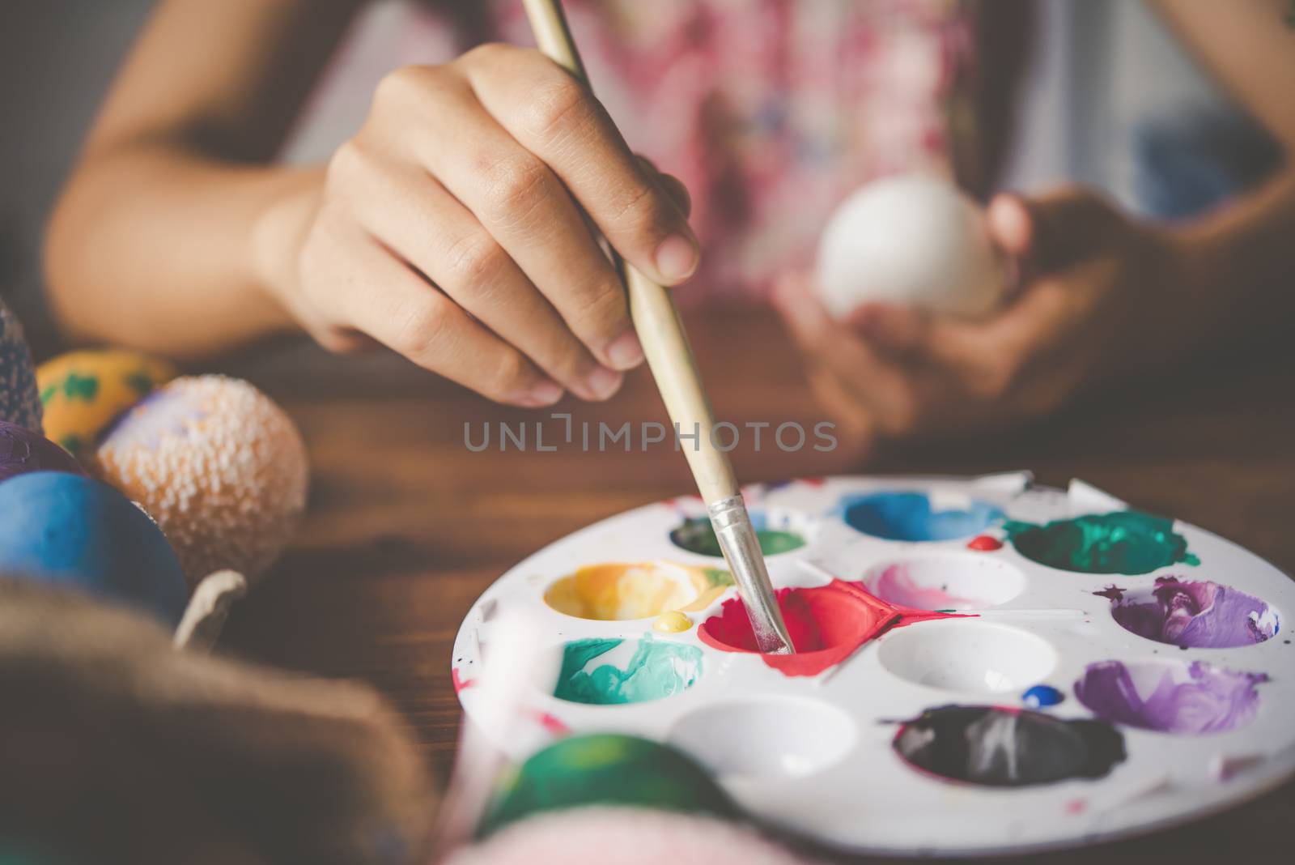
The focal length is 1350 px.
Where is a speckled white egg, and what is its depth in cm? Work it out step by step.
Location: (210, 471)
Edge pixels: (137, 404), (288, 539)
Size in pixels = √((288 - 137)² + (539 - 404)²) = 203 px
Real size ≈ 5.0 cm
Distance from the camera = focal length · real size / size in pixels = 1350 · 5.0 / 203 = 33.3 cm
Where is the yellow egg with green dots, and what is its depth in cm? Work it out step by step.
Location: (94, 393)
Edge pixels: (44, 419), (159, 358)
Size in pixels = √((159 - 44)² + (419 - 358)²) = 130 px
Real size ≈ 3.6 cm
Distance from the camera = focal length · real size / size in pixels = 1350 · 3.6 / 130 = 37.4 cm
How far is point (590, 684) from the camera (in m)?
0.32
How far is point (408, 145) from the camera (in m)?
0.35
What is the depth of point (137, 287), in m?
0.54
